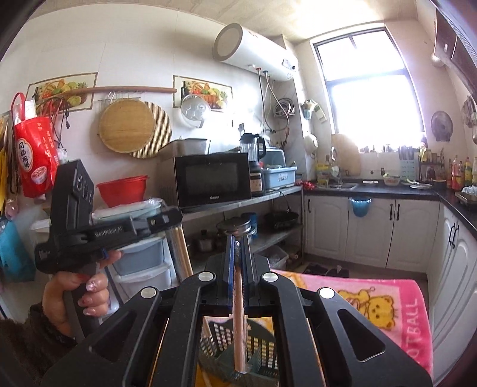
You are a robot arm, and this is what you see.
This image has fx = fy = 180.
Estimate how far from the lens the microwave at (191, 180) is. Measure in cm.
approximately 88cm
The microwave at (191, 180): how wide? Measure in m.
approximately 0.25m
